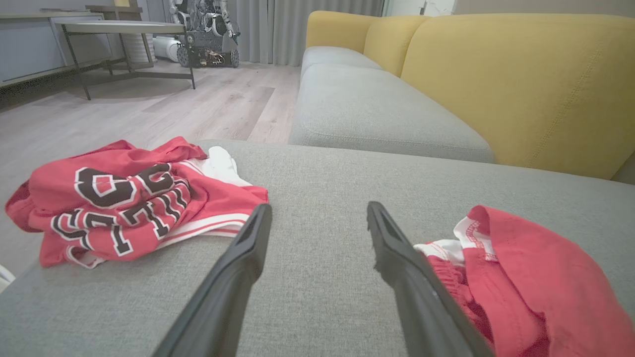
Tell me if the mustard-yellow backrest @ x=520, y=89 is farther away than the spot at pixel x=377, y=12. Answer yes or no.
No.
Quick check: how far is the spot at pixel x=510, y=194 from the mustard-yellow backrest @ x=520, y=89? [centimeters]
Approximately 47.9 cm.
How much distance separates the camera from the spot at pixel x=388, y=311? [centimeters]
That's 19.8 cm.
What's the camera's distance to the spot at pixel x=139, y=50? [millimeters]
Looks like 2463 mm.
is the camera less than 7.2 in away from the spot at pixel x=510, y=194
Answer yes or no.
No.
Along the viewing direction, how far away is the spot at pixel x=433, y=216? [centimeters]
Estimated at 29.3 cm.
